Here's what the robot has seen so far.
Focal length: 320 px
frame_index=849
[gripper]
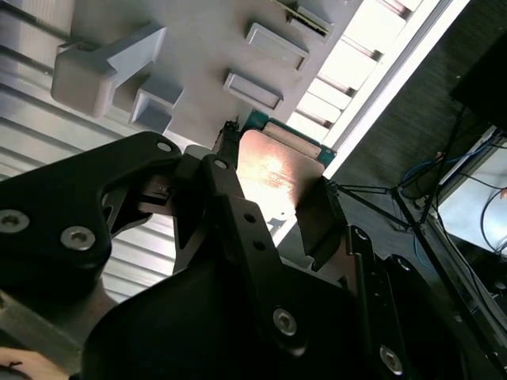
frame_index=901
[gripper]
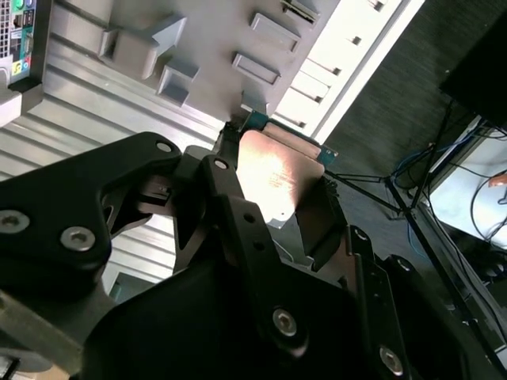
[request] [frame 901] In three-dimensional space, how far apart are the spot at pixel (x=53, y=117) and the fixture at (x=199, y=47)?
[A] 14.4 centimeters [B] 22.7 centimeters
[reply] [B] 22.7 centimeters
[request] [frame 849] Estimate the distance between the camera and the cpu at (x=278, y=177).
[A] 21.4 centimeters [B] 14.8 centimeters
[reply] [B] 14.8 centimeters
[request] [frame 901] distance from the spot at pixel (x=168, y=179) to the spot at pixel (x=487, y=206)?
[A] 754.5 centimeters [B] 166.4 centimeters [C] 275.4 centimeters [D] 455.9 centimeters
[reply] [B] 166.4 centimeters
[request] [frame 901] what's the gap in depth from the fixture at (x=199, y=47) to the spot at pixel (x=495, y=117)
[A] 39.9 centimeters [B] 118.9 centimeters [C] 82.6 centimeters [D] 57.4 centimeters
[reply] [D] 57.4 centimeters
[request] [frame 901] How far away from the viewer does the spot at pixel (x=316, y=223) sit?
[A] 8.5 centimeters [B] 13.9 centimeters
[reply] [B] 13.9 centimeters
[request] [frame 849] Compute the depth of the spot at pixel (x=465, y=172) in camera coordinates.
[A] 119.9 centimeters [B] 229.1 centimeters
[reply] [A] 119.9 centimeters
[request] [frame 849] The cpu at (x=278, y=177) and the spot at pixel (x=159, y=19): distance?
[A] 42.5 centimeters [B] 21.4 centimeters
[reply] [B] 21.4 centimeters
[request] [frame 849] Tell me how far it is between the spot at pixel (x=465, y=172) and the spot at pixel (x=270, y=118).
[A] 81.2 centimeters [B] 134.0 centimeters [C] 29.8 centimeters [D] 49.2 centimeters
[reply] [B] 134.0 centimeters
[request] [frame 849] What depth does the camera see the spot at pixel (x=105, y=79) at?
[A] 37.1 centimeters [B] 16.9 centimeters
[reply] [B] 16.9 centimeters
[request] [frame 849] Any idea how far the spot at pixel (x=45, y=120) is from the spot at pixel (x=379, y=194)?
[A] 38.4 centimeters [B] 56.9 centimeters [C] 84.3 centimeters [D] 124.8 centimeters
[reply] [D] 124.8 centimeters
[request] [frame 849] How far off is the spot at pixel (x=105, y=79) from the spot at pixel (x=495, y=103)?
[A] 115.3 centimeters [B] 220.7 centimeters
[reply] [A] 115.3 centimeters
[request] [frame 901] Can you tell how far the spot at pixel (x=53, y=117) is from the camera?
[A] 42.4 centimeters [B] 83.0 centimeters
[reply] [A] 42.4 centimeters
